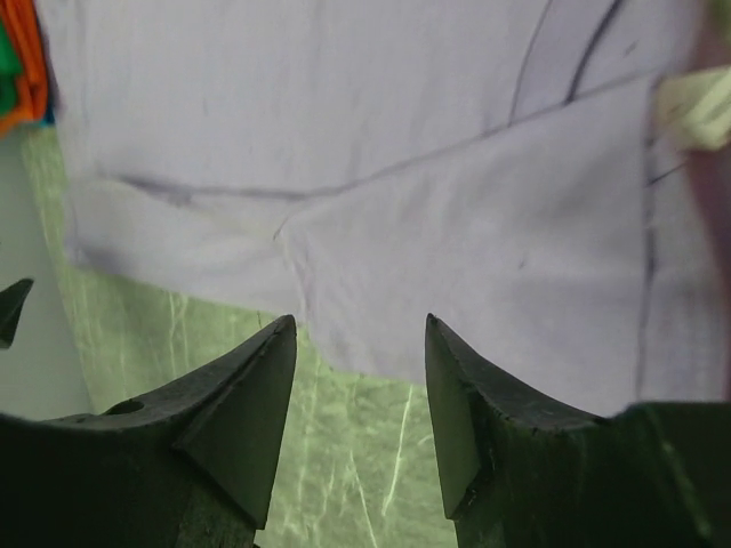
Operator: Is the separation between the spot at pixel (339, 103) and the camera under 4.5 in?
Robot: No
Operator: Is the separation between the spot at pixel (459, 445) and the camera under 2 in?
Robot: No
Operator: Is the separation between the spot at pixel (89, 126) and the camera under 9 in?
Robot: No
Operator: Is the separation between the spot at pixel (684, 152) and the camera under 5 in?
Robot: No
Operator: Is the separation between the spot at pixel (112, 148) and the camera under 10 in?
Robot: No
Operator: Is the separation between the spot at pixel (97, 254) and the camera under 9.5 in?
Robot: No
